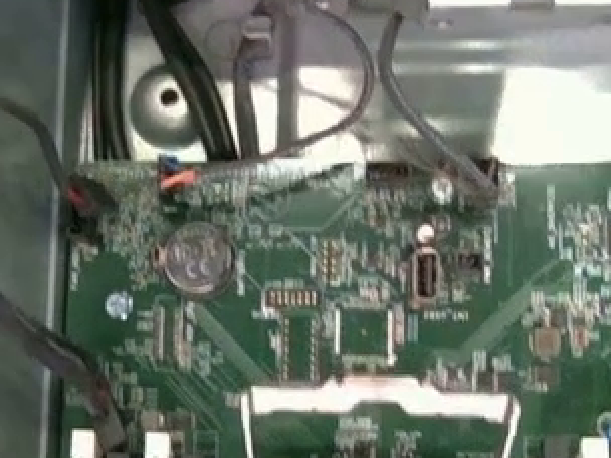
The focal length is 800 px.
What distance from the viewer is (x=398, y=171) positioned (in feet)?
0.769

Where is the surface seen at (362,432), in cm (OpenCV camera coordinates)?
(1.6, 5.8, 22.4)

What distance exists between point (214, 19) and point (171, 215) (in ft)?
0.239

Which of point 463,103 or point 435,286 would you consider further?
point 463,103

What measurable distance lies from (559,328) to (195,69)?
0.450ft

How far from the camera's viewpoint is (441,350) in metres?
0.227

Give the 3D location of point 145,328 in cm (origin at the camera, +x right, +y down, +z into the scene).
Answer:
(-4.7, 3.0, 23.3)

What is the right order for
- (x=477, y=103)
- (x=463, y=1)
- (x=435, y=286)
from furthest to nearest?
(x=477, y=103)
(x=435, y=286)
(x=463, y=1)

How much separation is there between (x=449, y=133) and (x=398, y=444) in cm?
9.7

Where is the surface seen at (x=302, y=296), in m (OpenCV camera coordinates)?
(-0.001, 0.020, 0.232)

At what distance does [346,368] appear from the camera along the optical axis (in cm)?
22.7

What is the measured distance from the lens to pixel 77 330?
0.765 ft

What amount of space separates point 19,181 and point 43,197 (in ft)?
0.058

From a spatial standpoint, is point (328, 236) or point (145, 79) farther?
point (145, 79)

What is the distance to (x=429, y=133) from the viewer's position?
244 millimetres

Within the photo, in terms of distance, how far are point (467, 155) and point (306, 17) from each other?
6.9 centimetres

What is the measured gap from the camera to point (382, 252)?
233 mm

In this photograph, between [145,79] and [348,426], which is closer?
[348,426]

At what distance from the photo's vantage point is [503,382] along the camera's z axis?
0.225m

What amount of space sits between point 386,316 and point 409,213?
31 mm

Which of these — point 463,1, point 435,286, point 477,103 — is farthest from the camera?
point 477,103

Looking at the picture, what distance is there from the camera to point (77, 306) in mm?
234

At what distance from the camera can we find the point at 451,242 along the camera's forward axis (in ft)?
0.763
